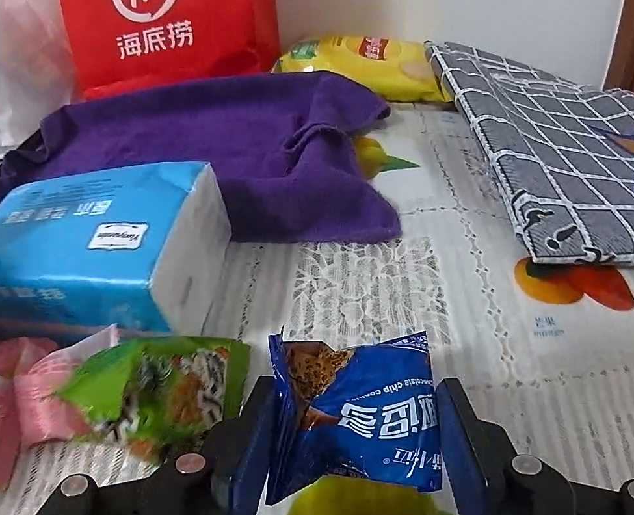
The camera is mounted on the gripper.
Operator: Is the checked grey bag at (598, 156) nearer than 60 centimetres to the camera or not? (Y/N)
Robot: Y
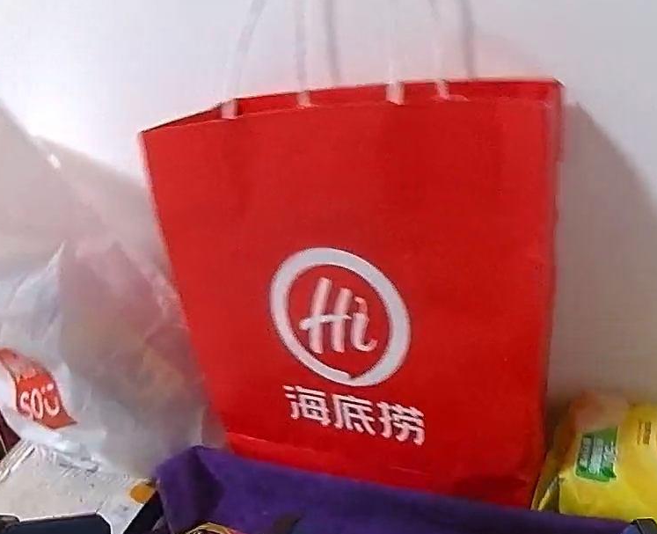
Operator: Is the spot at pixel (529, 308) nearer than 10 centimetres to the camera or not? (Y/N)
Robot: N
